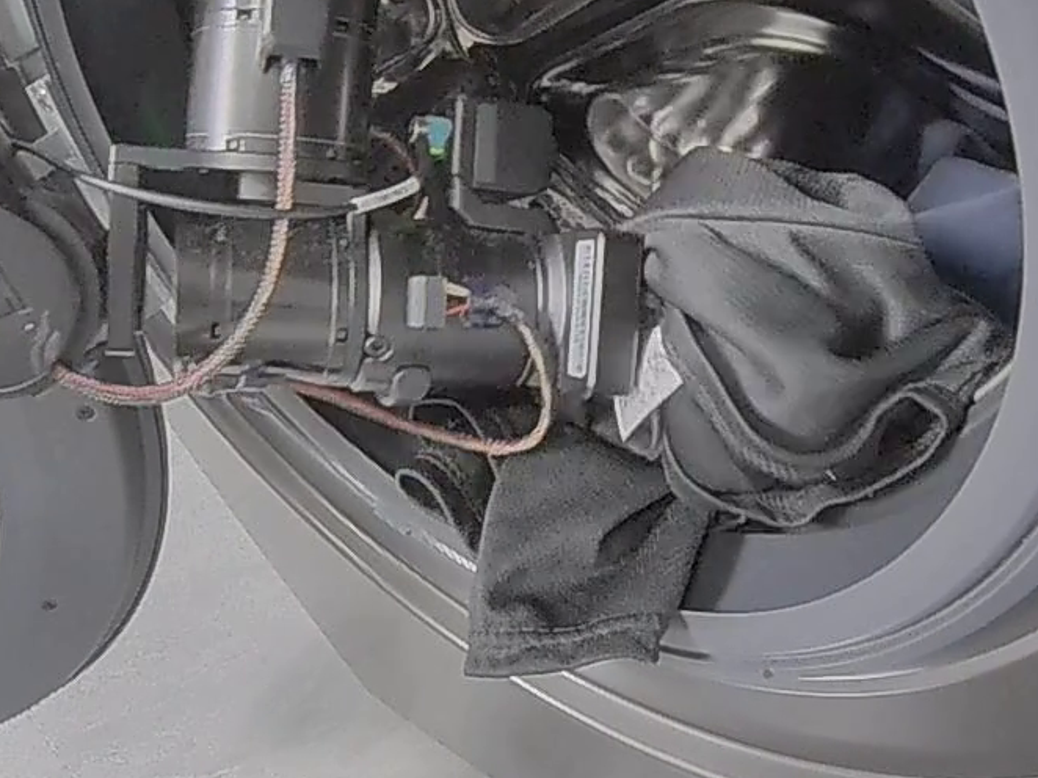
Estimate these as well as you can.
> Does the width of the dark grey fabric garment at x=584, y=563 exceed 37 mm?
yes
